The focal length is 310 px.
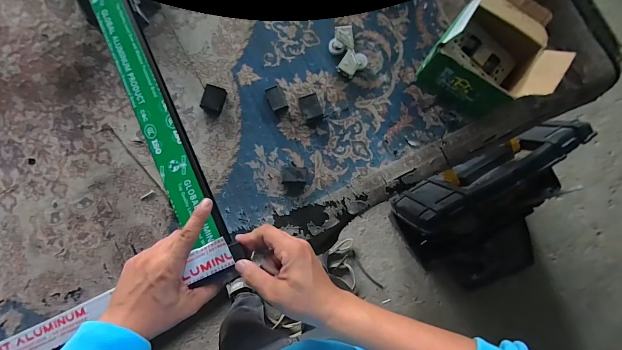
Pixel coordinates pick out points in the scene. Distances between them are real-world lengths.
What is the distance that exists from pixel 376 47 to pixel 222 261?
0.46 metres

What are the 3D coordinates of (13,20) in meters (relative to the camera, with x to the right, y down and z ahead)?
(-0.541, -0.280, 0.558)

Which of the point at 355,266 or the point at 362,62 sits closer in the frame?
the point at 362,62

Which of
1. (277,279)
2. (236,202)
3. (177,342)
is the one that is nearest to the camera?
(277,279)

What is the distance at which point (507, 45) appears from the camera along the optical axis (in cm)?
50.9

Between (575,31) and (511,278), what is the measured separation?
1129 millimetres

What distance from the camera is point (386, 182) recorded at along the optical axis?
53.4 cm

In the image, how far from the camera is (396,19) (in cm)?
57.5

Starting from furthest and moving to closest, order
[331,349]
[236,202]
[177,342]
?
[177,342] → [236,202] → [331,349]

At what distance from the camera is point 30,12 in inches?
22.12

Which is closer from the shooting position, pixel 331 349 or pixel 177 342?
pixel 331 349

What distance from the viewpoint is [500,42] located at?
51.1 centimetres

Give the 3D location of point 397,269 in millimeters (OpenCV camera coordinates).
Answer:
(363, 398, 1287)

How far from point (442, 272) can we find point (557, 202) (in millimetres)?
628

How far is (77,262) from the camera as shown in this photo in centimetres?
50.7

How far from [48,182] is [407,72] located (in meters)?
0.66

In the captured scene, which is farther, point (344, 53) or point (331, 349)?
point (344, 53)

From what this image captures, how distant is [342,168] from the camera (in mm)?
538

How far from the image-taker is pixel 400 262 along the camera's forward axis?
1.29 m

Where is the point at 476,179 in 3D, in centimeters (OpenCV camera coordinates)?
(51.3, 1.4, 95.4)

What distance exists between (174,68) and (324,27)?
0.28 m

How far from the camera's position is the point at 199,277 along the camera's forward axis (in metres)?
0.36

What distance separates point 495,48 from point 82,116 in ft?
2.37
